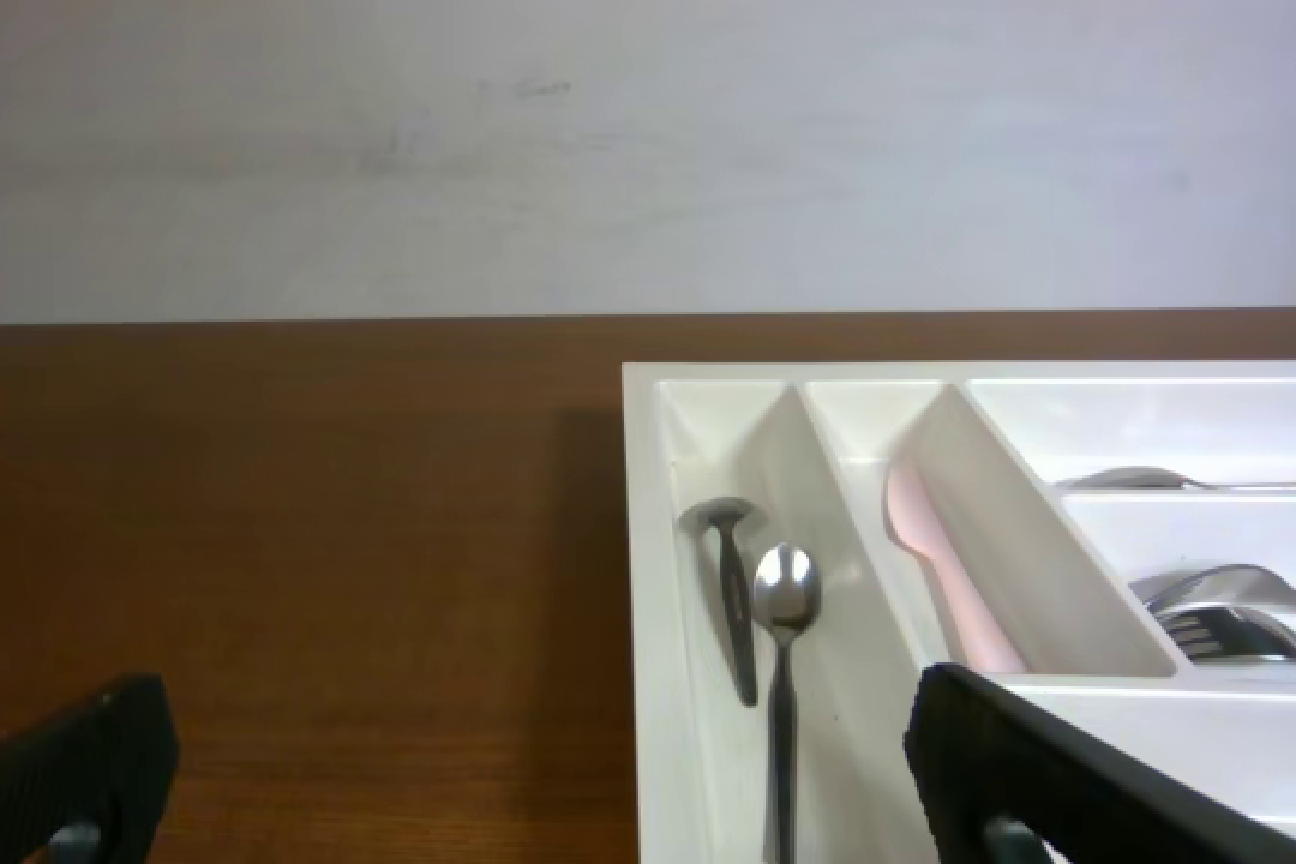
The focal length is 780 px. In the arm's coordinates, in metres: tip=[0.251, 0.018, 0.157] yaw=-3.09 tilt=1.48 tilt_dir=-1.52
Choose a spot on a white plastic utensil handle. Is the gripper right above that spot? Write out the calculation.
White plastic utensil handle: at (990, 651)
Going straight down, the gripper lands: below the picture
Offset right in the picture ≈ 0.173 m
Offset up in the picture ≈ 0.156 m
Picture right, in the arm's axes = (cos(yaw), sin(yaw)) = (cos(-3.09), sin(-3.09)) = (-0.999, -0.052)
Picture up, in the arm's axes = (-sin(yaw), cos(yaw)) = (0.052, -0.999)
Move = offset right × picture right + offset up × picture up = 0.173 × (-0.999, -0.052) + 0.156 × (0.052, -0.999) = (-0.165, -0.165) m
New position = tip + move = (0.251, 0.018) + (-0.165, -0.165) = (0.086, -0.147) m
Length of the move = √((-0.165)² + (-0.165)²) = 0.233 m
Lined up (within 0.02 m)? 0.233 ≥ 0.02, so no
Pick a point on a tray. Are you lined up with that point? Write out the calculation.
Tray: at (781, 435)
Going straight down, the gripper lands: below the picture
Offset right in the picture ≈ 0.119 m
Offset up in the picture ≈ 0.286 m
Picture right, in the arm's axes = (cos(yaw), sin(yaw)) = (cos(-3.09), sin(-3.09)) = (-0.999, -0.052)
Picture up, in the arm's axes = (-sin(yaw), cos(yaw)) = (0.052, -0.999)
Move = offset right × picture right + offset up × picture up = 0.119 × (-0.999, -0.052) + 0.286 × (0.052, -0.999) = (-0.104, -0.292) m
New position = tip + move = (0.251, 0.018) + (-0.104, -0.292) = (0.147, -0.274) m
Length of the move = √((-0.104)² + (-0.292)²) = 0.310 m
Lined up (within 0.02 m)? 0.310 ≥ 0.02, so no
